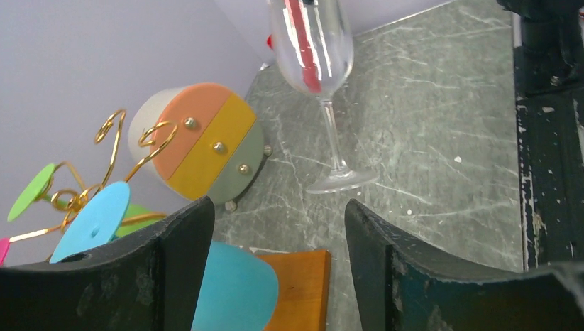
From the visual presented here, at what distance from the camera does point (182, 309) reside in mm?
106

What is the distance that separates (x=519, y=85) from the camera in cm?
46.1

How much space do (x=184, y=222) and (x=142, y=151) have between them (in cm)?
53.9

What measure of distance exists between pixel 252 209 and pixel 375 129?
0.980 ft

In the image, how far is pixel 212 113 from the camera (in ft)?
1.956

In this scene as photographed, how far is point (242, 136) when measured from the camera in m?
0.646

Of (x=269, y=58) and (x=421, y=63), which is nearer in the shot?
(x=421, y=63)

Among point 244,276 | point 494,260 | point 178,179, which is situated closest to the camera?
point 244,276

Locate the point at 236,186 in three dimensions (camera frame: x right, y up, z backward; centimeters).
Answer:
(-11.8, -4.5, -65.5)

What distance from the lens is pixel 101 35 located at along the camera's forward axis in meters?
0.672

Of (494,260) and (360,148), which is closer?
(494,260)

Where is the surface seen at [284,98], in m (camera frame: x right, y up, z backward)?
(-0.019, 0.183, -0.840)

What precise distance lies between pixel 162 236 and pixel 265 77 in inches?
37.19

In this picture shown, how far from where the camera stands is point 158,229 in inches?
3.97

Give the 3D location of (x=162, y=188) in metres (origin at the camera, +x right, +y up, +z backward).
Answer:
(-0.321, -0.057, -0.754)

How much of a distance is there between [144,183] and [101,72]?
0.263 meters

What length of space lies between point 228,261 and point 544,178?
1.267ft

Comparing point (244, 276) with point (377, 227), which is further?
point (244, 276)

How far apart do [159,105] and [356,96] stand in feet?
1.327

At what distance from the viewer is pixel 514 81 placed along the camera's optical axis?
0.473 m

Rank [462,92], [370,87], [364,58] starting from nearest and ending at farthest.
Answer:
1. [462,92]
2. [370,87]
3. [364,58]

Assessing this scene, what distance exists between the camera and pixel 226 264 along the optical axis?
0.261 metres

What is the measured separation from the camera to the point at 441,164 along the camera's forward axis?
0.463 metres
